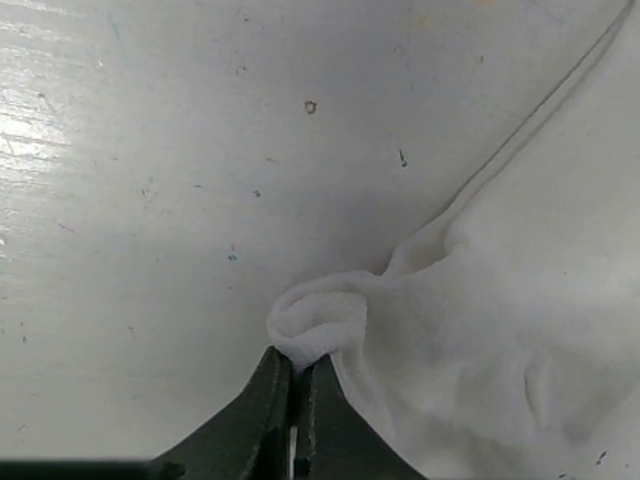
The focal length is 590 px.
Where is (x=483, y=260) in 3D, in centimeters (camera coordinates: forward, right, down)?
(15.7, 4.4, 0.6)

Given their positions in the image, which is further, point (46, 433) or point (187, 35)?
point (46, 433)

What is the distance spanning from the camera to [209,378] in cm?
15.7

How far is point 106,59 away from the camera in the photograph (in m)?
0.120

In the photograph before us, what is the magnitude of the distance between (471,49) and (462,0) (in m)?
0.010

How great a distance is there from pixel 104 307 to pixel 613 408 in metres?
0.170

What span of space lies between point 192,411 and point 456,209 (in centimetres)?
9.0

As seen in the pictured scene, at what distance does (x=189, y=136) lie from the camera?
0.130 m

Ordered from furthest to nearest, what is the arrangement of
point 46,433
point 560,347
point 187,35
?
point 560,347 → point 46,433 → point 187,35

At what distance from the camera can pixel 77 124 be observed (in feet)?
0.405

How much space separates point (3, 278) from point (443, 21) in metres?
0.113

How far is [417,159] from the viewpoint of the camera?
14.3 cm

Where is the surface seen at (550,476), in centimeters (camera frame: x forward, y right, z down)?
(20.8, 8.4, 8.7)

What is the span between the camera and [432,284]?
0.157 metres

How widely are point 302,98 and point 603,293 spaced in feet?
0.356

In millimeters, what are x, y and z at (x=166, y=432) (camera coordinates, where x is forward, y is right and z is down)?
(162, -43, 54)

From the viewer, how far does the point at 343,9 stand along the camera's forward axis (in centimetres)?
12.5

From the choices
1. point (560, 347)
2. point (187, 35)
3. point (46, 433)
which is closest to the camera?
point (187, 35)

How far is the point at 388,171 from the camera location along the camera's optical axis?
0.143 metres

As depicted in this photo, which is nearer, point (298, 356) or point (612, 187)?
point (298, 356)

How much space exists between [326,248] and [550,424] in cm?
10.8

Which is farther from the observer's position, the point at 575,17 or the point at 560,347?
the point at 560,347

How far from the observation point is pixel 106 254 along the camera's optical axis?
13.7 centimetres
